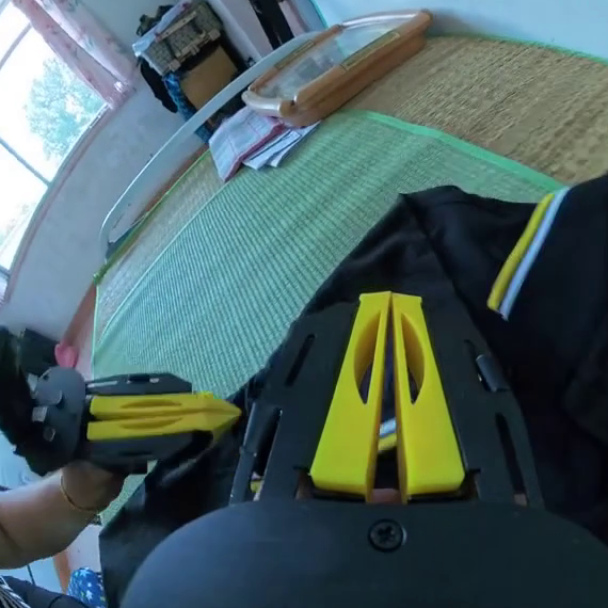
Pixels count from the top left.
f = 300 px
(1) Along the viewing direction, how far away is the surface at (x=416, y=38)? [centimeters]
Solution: 44.4 cm or so.
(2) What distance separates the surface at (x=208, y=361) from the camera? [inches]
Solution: 16.0 in.
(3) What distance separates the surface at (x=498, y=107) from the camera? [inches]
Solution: 11.1 in, roughly.
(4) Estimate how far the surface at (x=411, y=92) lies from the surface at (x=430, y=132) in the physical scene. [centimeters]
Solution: About 15.1 cm.
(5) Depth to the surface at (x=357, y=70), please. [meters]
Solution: Around 0.459 m.
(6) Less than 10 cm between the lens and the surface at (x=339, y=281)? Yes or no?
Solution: No.
